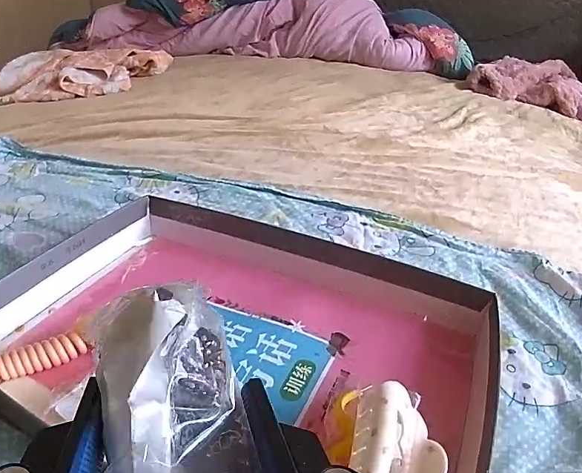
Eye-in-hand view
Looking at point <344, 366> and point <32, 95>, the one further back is point <32, 95>.
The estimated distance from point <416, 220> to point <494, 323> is 20.1 cm.
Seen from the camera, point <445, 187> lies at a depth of 56.8 cm.
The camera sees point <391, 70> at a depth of 137.7 cm.
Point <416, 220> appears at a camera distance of 46.9 cm.
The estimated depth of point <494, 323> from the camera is 28.1 cm.
